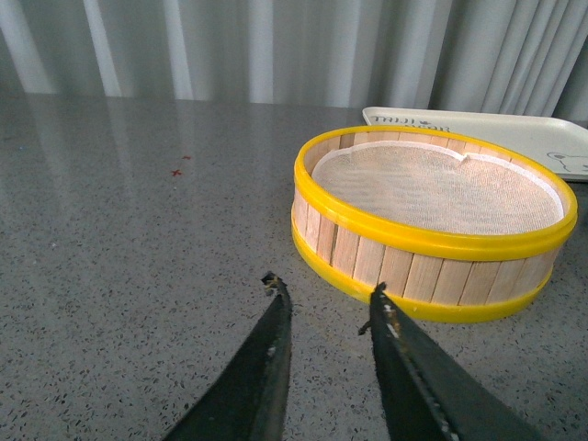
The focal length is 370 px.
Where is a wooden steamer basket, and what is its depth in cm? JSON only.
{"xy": [444, 276], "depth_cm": 22.0}
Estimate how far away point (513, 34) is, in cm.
62.3
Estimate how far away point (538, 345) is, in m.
0.23
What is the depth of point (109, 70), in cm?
66.3
